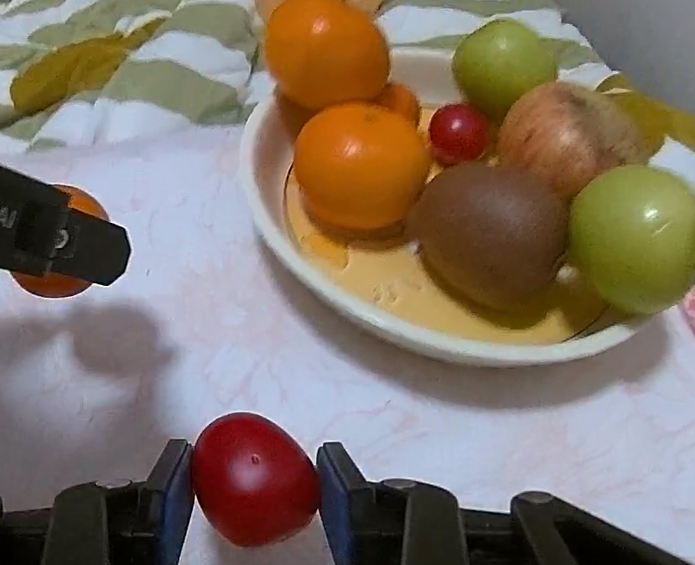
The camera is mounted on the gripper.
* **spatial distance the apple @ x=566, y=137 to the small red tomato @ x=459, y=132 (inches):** 2.7
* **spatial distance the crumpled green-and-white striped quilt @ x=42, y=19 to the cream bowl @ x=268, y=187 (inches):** 28.0
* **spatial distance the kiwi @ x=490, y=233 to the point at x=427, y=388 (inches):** 2.4
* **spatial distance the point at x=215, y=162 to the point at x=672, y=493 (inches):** 10.1
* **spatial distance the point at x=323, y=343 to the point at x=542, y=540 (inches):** 6.5
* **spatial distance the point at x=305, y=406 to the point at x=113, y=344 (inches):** 3.1
